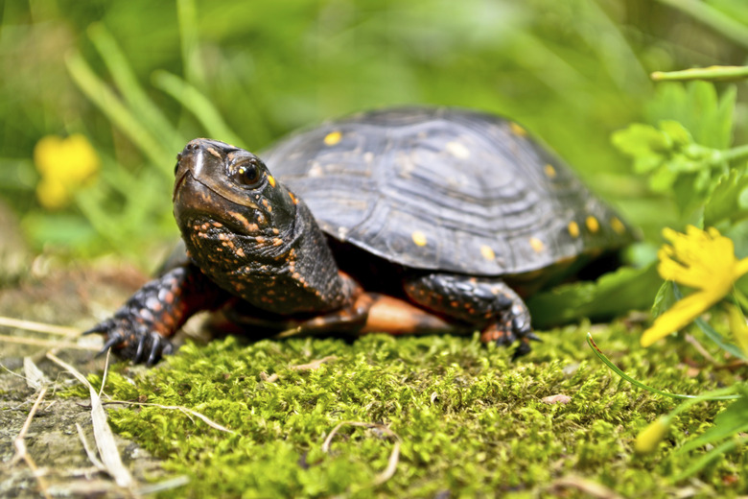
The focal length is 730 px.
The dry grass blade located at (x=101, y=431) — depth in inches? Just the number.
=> 5.0
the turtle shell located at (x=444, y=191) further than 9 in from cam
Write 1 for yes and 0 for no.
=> 0
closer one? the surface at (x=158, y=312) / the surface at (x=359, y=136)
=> surface at (x=158, y=312)
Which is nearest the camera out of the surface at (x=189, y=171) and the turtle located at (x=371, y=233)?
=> surface at (x=189, y=171)
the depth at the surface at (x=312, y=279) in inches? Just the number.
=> 6.3
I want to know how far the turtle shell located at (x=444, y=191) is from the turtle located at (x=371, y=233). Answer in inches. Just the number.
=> 1.0
